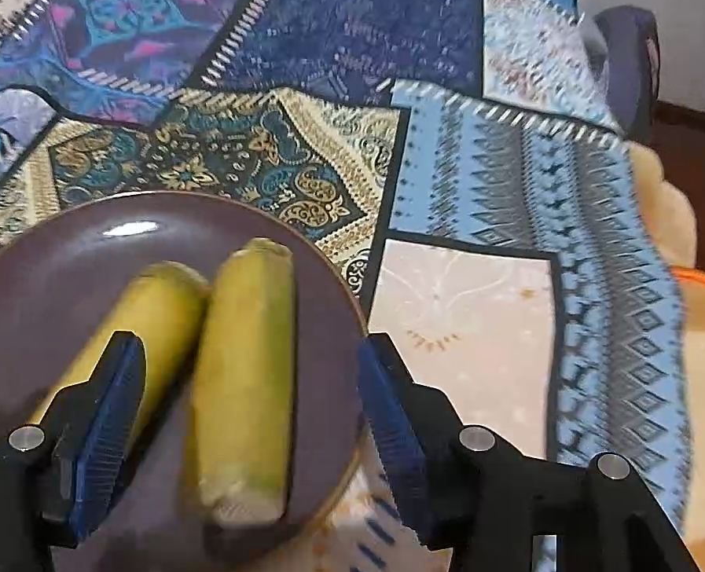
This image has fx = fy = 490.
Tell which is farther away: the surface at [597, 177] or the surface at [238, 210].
The surface at [597, 177].

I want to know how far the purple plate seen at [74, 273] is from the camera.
209 mm.

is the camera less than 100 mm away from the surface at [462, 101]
No.

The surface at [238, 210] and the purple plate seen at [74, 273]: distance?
89 mm.

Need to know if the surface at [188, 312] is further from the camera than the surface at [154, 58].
No.

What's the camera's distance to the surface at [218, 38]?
347 mm.

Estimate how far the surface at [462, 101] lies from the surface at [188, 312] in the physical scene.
242 mm.

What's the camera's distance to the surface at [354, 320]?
207 mm.

